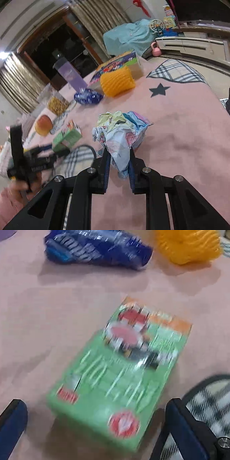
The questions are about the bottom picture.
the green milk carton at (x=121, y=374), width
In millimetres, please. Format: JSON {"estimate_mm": 46}
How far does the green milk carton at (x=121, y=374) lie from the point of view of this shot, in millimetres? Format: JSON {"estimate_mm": 101}
